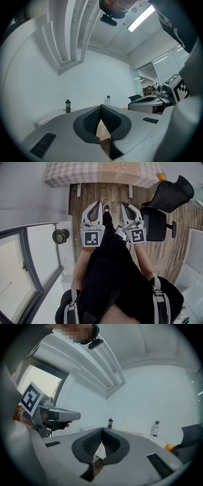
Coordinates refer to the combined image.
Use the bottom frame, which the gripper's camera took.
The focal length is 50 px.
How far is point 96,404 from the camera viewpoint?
104.1cm

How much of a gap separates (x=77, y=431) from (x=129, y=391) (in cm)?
130.8

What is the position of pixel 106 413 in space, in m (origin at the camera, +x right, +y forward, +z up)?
(0.128, 1.222, -0.221)

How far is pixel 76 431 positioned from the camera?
2.161 feet

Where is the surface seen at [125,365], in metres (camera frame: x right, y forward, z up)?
(0.871, 1.351, 1.409)

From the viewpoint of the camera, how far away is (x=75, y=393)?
0.690 metres

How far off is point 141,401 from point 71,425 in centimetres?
130.9

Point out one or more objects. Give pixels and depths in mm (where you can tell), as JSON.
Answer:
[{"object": "dark bottle", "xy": [109, 423], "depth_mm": 857}, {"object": "clear bottle", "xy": [155, 428]}]

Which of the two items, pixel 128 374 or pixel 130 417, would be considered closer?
pixel 130 417

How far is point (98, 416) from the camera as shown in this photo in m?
1.056

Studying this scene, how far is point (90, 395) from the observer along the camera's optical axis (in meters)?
0.921

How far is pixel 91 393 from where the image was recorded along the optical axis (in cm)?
94.6

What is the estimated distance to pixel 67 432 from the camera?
1.808ft

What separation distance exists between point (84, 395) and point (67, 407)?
1.160ft

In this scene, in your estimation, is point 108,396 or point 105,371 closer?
point 105,371

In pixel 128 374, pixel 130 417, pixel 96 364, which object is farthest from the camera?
pixel 128 374

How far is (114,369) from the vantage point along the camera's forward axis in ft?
4.947

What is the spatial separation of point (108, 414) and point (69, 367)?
1236 mm
